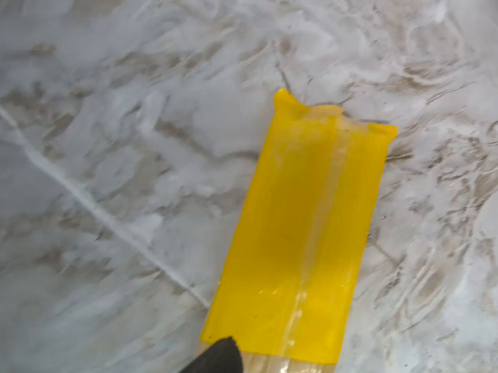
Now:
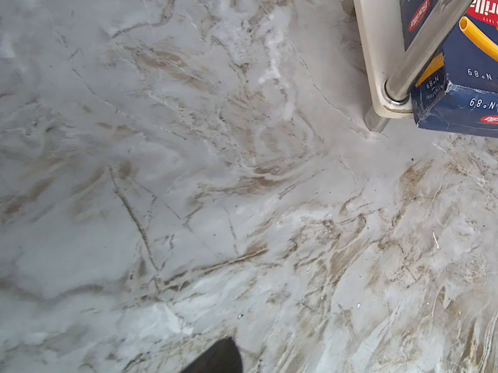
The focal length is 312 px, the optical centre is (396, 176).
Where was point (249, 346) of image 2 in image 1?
[390, 250]
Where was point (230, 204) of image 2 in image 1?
[379, 100]
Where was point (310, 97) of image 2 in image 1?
[463, 1]
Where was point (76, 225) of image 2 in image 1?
[242, 90]
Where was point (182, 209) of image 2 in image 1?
[335, 95]
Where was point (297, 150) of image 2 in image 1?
[447, 56]
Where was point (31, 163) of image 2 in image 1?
[207, 23]
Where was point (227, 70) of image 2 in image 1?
out of view
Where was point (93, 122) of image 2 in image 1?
out of view
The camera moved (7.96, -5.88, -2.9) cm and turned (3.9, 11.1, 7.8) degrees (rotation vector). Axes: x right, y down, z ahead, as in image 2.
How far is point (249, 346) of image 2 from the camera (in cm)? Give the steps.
In image 1: (390, 250)
Lens distortion: small, but non-square pixels can throw off triangulation
Depth by eye: about 25.3 cm
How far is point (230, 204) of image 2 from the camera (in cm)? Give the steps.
In image 1: (379, 100)
Lens distortion: small
Without the rotation = (379, 100) rotated by (-3.9, -11.1, -7.8) degrees = (309, 127)
Parallax in x = 309 - 230 = 79 px
Pixels from centre = 309 - 396 = -87 px
Depth = (focal length * move right - pixels from centre * move ahead) / parallax = (312 * 7.96 - (-87) * (-2.9)) / 79 = (2483.52 - 252.3) / 79 = 2231.22 / 79 = 28.2 cm
